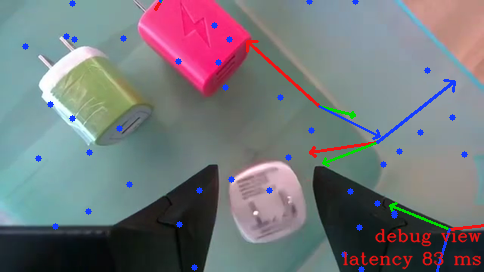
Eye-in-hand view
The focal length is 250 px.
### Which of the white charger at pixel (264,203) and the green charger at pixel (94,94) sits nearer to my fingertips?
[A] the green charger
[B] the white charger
B

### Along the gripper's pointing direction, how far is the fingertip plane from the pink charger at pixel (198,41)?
2.1 cm

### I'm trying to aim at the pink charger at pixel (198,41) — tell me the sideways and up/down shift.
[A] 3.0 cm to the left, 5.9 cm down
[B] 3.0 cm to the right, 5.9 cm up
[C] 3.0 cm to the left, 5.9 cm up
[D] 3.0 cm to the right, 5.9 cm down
C

